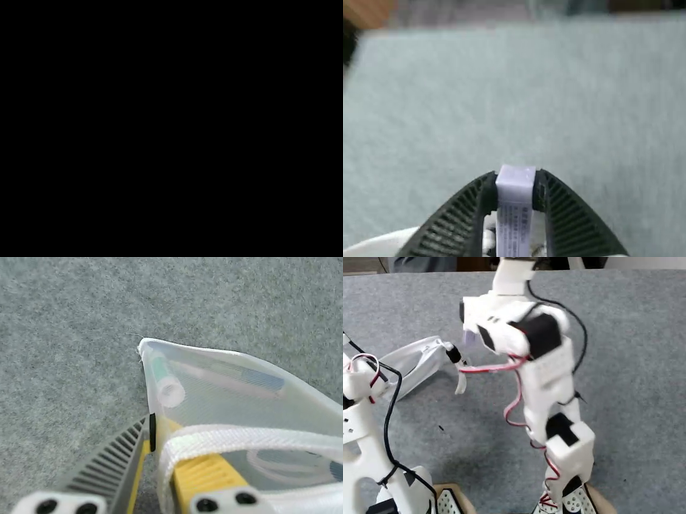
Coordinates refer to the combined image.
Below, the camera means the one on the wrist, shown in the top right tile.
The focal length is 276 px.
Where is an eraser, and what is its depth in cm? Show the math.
Location: (515, 231)
Edges: (496, 222), (530, 224)
Apparent size = √((530 - 496)² + (224 - 222)²) = 34 px
Physical size ≈ 1.7 cm
Depth = focal length · physical size / apparent size = 276 · 1.7 / 34 = 13.8 cm
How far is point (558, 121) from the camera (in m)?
0.399
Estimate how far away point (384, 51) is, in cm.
62.6
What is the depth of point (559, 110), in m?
0.405
